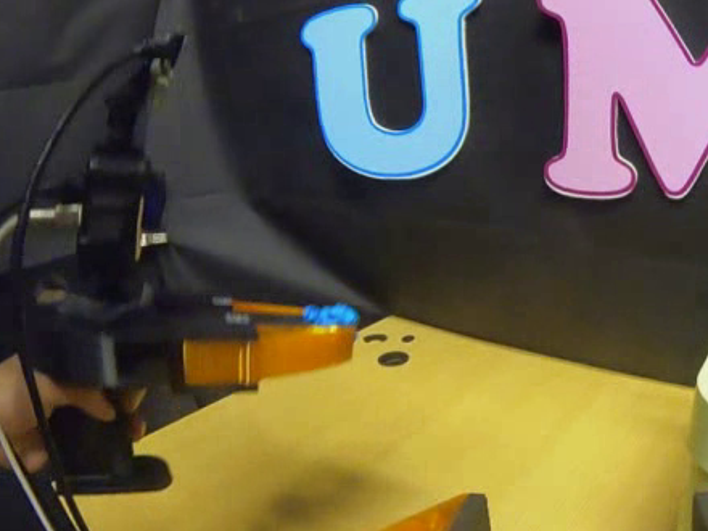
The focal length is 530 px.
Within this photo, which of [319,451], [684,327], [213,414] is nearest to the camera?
[684,327]

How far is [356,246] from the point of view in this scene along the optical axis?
3.002ft

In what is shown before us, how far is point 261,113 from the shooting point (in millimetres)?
895

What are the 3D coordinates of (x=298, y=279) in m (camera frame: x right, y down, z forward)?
(-0.116, 0.030, 1.053)

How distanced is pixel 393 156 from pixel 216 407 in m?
0.508

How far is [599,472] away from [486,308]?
1.171 ft

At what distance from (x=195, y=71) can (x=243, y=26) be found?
191mm

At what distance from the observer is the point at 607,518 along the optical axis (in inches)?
16.42

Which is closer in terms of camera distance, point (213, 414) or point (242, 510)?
point (242, 510)

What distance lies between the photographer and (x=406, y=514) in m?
0.499

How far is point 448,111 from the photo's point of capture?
0.627 meters

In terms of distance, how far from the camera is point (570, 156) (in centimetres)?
54.1

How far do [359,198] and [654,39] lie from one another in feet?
1.722

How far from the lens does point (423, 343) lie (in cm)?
89.9

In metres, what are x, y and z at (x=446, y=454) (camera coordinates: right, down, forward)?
(0.098, 0.260, 0.588)

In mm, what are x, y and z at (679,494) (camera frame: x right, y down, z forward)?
(316, 283, 412)

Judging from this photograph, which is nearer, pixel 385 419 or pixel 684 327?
pixel 684 327

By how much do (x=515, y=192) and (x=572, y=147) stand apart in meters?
0.110

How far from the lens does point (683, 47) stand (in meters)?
0.394

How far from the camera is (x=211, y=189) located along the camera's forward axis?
1014mm

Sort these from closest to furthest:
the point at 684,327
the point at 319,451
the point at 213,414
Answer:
the point at 684,327
the point at 319,451
the point at 213,414

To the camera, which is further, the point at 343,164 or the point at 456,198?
the point at 343,164

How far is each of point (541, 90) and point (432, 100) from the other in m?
0.149
